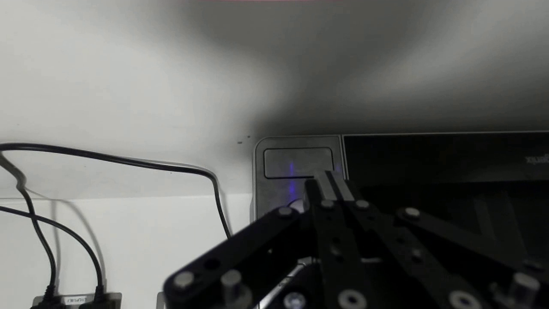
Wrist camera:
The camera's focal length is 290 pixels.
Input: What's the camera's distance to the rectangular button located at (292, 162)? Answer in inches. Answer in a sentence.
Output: I'd estimate 10.1 inches.
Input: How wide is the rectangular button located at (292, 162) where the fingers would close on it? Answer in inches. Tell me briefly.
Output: Close to 1.0 inches.
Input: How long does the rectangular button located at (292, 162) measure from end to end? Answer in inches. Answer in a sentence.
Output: I make the rectangular button located at (292, 162) about 2.4 inches.
